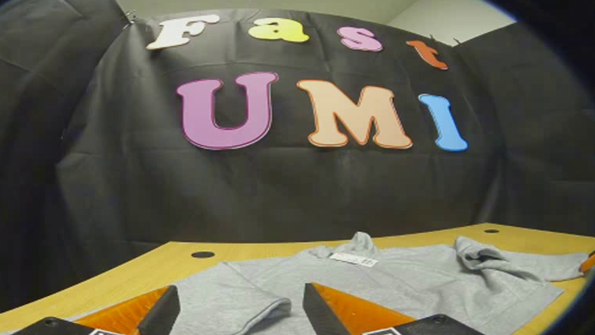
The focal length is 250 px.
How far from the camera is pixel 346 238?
2.316 ft

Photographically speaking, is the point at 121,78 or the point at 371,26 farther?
the point at 371,26

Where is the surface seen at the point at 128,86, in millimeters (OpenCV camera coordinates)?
(-521, -324, 634)

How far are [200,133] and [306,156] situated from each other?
12.06 inches

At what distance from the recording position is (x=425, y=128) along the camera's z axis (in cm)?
77.0

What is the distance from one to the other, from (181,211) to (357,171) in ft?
1.712

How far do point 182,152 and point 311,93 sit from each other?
427mm

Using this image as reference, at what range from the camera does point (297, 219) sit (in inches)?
27.00

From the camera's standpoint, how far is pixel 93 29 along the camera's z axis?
543 mm

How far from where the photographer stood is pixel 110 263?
53.4cm

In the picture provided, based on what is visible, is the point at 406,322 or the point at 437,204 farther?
the point at 437,204

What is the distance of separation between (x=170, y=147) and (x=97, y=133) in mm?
267

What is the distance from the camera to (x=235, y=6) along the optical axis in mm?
802

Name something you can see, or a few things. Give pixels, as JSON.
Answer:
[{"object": "grey sweatshirt", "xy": [370, 283]}, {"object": "wooden table", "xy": [112, 283]}]

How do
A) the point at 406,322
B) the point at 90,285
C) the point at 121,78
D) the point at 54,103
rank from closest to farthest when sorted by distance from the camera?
the point at 406,322, the point at 90,285, the point at 54,103, the point at 121,78

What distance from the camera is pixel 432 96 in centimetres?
79.4

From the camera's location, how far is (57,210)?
0.488 metres

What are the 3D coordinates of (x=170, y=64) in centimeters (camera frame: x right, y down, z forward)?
(-38.8, -39.9, 67.3)
